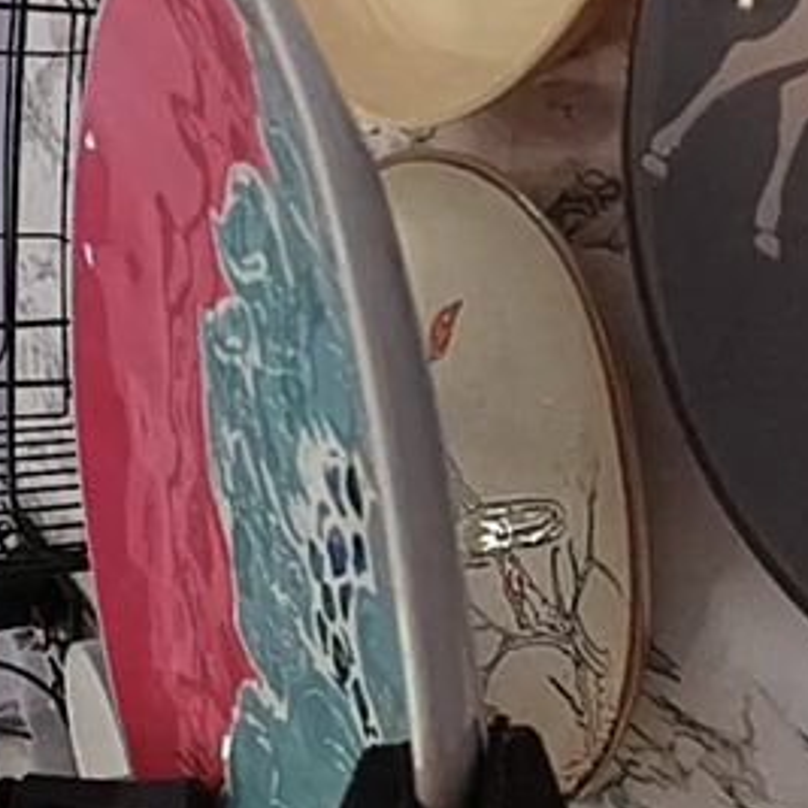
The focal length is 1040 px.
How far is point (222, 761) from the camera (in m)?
0.20
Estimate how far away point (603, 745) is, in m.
0.23
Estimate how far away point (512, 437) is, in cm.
27.9
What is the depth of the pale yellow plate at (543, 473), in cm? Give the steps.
Real size ≈ 15.4 cm
Edge pixels: (480, 166), (597, 769)
Apparent size = √((597 - 480)² + (769 - 166)²) = 614 px
Depth = focal length · real size / apparent size = 1040 · 15.4 / 614 = 26.1 cm
